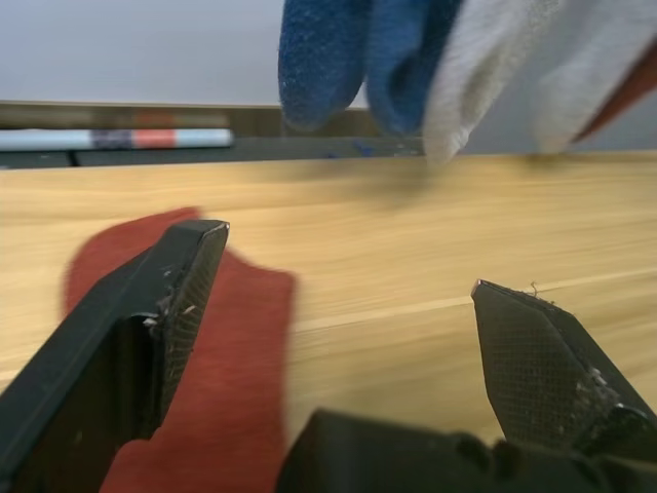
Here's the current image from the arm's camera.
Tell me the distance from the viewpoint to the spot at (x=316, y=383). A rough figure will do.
About 178 mm
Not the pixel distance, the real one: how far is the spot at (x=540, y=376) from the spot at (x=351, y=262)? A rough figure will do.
About 155 mm
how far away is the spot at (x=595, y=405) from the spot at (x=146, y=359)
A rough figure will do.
About 72 mm
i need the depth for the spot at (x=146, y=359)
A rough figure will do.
About 64 mm
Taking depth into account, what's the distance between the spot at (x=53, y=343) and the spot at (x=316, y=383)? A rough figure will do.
About 132 mm
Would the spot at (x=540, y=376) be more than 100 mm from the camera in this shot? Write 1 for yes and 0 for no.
0
